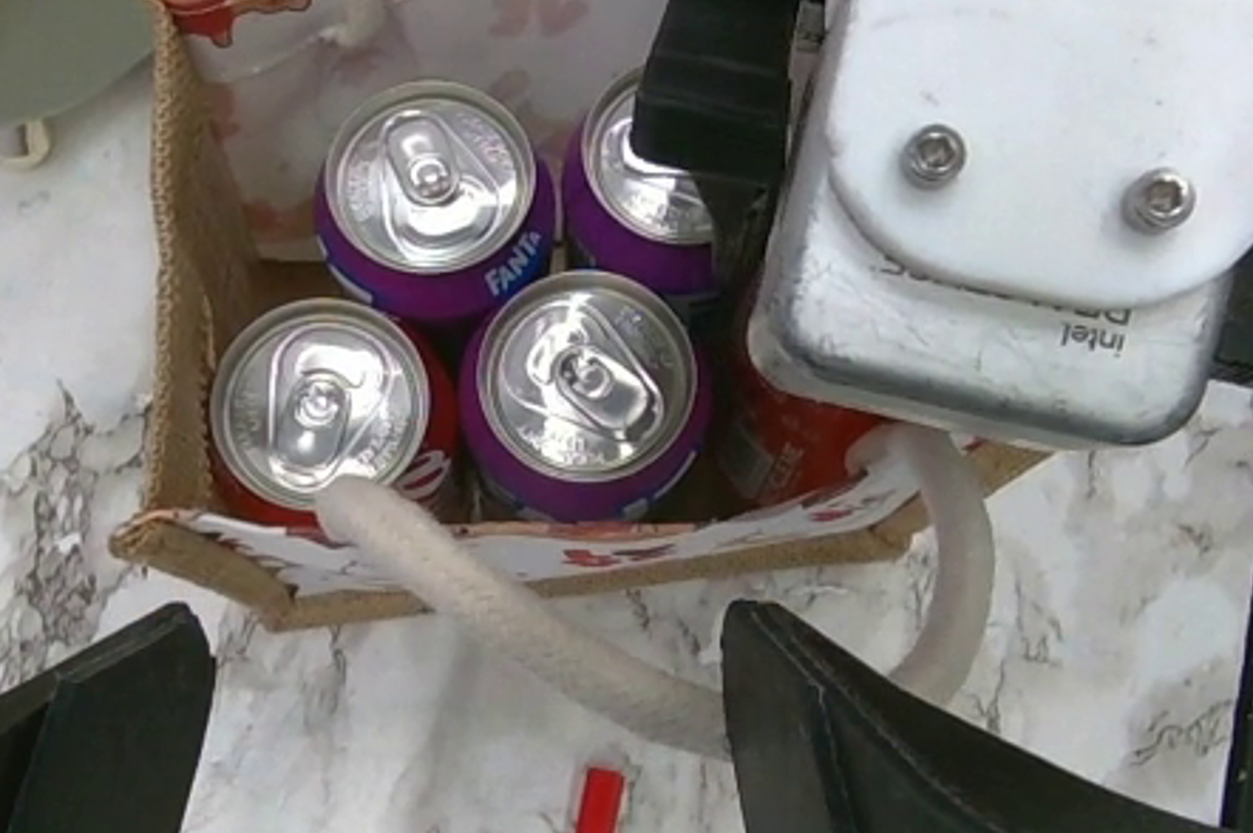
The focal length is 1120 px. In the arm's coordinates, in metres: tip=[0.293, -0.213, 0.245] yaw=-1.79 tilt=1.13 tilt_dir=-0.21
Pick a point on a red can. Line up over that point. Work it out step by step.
Red can: at (786, 446)
Spot straight below the gripper: (510, 720)
Gap right in the image ~ 0.072 m
Gap up in the image ~ 0.061 m
Image right, in the arm's axes = (cos(yaw), sin(yaw)) = (cos(-1.79), sin(-1.79)) = (-0.217, -0.976)
Image up, in the arm's axes = (-sin(yaw), cos(yaw)) = (0.976, -0.217)
Move = gap right * image right + gap up * image up = 0.072 * (-0.217, -0.976) + 0.061 * (0.976, -0.217) = (0.044, -0.084) m
Goal = tip + move = (0.293, -0.213) + (0.044, -0.084) = (0.337, -0.297) m
Distance to move = sqrt(0.044**2 + (-0.084)**2) = 0.095 m
Lined up before moving (within 0.02 m)? 0.095 >= 0.02, so no
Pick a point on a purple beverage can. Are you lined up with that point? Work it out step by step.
Purple beverage can: at (579, 392)
Spot straight below the gripper: (510, 720)
Gap right in the image ~ 0.021 m
Gap up in the image ~ 0.073 m
Image right, in the arm's axes = (cos(yaw), sin(yaw)) = (cos(-1.79), sin(-1.79)) = (-0.217, -0.976)
Image up, in the arm's axes = (-sin(yaw), cos(yaw)) = (0.976, -0.217)
Move = gap right * image right + gap up * image up = 0.021 * (-0.217, -0.976) + 0.073 * (0.976, -0.217) = (0.067, -0.036) m
Goal = tip + move = (0.293, -0.213) + (0.067, -0.036) = (0.360, -0.249) m
Distance to move = sqrt(0.067**2 + (-0.036)**2) = 0.076 m
Lined up (within 0.02 m)? 0.076 >= 0.02, so no
